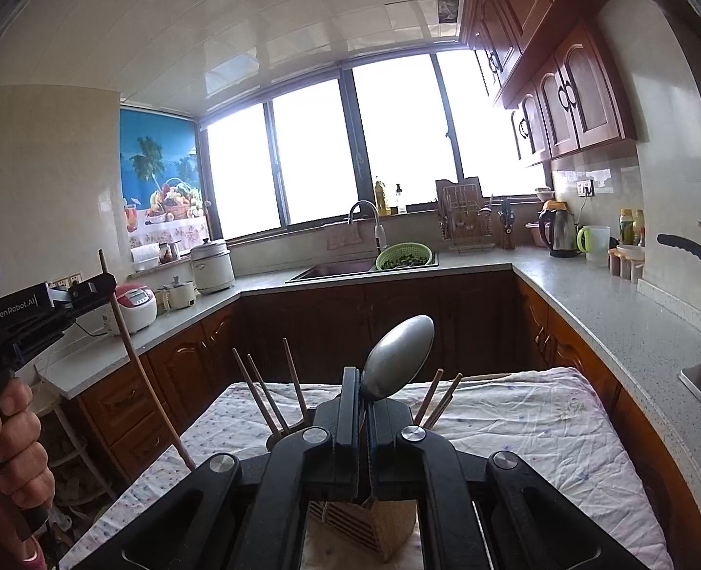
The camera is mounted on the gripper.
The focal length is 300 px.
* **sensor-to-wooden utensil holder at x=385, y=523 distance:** 20.8cm.
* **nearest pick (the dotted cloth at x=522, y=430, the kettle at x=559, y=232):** The dotted cloth.
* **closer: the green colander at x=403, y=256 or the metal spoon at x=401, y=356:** The metal spoon.
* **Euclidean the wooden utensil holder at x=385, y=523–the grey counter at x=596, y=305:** 75.9cm.
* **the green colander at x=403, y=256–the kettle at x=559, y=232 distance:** 85.1cm.
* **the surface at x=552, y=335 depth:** 75.8cm.
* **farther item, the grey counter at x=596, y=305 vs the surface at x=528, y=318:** The surface at x=528, y=318.
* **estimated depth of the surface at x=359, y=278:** 141.9cm.
